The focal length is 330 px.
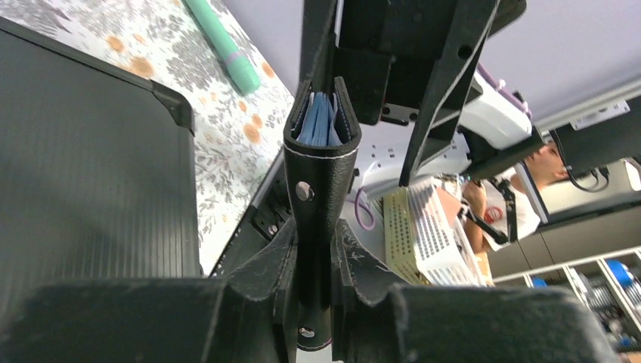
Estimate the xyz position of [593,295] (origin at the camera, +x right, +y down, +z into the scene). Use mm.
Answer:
(3136, 1273, 3710)

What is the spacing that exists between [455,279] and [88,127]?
775 mm

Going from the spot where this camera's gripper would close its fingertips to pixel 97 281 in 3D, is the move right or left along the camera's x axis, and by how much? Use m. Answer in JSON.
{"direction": "left", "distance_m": 0.021}

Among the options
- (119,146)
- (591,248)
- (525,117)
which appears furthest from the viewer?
(591,248)

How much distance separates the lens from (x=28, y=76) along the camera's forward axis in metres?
0.226

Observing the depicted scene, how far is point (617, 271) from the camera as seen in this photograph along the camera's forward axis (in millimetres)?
3637

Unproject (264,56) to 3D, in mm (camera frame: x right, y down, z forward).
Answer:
(-134, -301, 759)

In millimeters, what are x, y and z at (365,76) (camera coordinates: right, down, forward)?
(30, -74, 222)

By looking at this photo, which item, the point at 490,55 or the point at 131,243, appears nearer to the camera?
the point at 131,243

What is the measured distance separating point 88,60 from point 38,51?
0.103 ft

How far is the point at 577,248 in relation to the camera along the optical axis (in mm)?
4195

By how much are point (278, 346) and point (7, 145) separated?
240 millimetres

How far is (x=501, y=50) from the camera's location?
0.674 m

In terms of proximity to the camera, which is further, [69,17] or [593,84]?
[593,84]

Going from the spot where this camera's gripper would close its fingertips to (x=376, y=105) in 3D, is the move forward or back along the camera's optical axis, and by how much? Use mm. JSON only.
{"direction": "forward", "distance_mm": 79}

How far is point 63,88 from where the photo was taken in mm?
241

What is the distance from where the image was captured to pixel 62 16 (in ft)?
1.231

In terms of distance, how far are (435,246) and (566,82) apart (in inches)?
17.99

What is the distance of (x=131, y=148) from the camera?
0.266 metres

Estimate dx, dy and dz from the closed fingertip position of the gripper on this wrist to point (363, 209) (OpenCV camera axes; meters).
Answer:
(0.112, 0.045, 0.710)

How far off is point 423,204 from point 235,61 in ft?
1.920

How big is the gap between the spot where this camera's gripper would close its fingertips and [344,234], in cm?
3.4

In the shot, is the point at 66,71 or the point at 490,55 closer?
the point at 66,71

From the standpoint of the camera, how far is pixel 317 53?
0.624 feet

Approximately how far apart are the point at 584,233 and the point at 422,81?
531.3 cm

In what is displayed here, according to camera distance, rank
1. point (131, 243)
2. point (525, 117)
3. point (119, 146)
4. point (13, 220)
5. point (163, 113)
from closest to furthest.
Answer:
point (13, 220) < point (131, 243) < point (119, 146) < point (163, 113) < point (525, 117)

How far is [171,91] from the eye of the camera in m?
0.321
